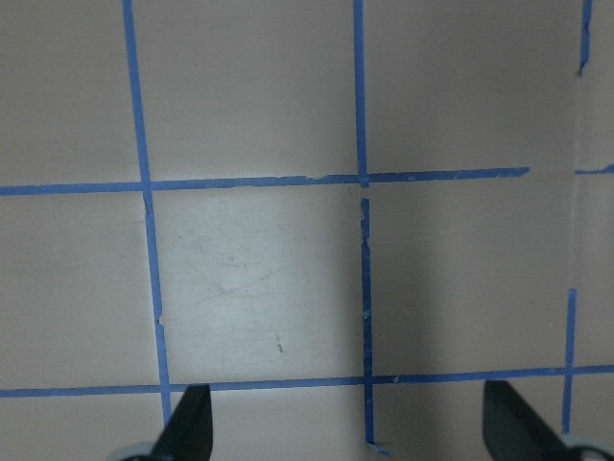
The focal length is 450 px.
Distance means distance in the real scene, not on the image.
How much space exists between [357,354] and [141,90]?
0.379 metres

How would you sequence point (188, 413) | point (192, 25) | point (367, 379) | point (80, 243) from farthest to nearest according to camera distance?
point (367, 379)
point (80, 243)
point (192, 25)
point (188, 413)

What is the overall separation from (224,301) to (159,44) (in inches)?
11.17

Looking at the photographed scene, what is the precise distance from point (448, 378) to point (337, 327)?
14.9cm

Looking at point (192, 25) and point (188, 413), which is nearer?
point (188, 413)

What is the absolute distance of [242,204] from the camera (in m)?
0.496

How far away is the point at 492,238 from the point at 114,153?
1.406 ft

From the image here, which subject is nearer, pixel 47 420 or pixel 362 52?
pixel 362 52

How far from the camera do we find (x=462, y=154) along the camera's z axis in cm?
49.1

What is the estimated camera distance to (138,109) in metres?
0.475

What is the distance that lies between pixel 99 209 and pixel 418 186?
0.353 metres

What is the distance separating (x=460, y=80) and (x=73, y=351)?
531mm

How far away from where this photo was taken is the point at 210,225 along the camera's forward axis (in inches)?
19.65

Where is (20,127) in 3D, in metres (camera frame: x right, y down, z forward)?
(-0.313, -0.109, 0.475)

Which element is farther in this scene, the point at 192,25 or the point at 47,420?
the point at 47,420

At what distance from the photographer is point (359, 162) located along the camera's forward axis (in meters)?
0.491

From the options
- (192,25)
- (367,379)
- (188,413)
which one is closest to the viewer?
(188,413)

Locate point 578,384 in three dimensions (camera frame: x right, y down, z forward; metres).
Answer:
(0.320, 0.188, 0.544)

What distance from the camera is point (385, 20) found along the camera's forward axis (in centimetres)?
46.4

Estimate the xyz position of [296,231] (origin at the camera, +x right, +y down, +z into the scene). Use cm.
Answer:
(-2.0, 0.2, 50.3)

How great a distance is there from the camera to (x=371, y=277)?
51.4 cm

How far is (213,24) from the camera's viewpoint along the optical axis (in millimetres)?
460

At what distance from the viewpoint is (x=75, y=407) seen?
53.4 cm
